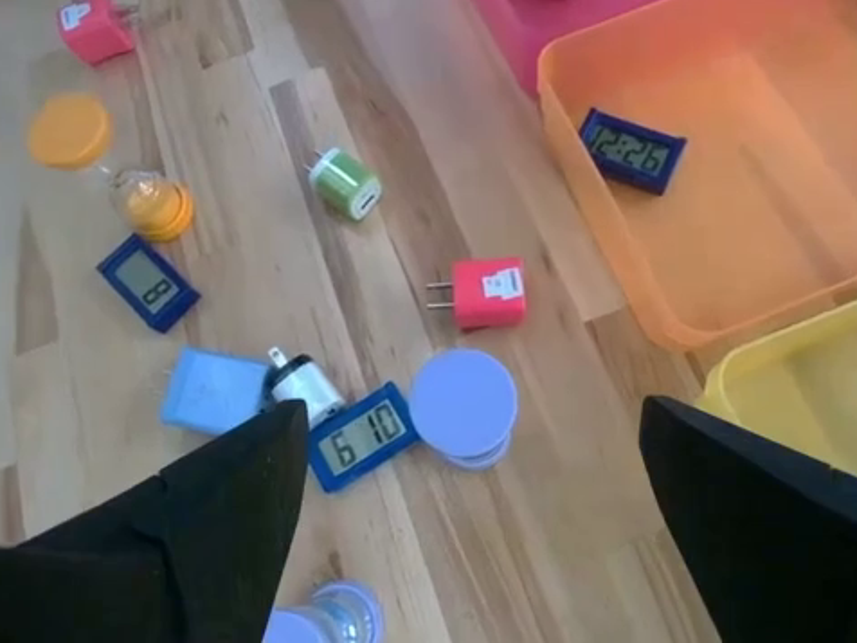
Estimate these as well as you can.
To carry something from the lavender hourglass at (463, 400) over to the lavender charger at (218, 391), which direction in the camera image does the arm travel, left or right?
Left.

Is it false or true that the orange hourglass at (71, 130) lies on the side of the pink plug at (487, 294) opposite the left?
False.

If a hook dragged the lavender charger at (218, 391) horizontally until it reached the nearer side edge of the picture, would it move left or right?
Left.

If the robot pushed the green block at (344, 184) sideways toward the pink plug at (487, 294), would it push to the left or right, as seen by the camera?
Right.

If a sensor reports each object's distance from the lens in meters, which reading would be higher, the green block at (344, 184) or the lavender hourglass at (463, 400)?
The green block.

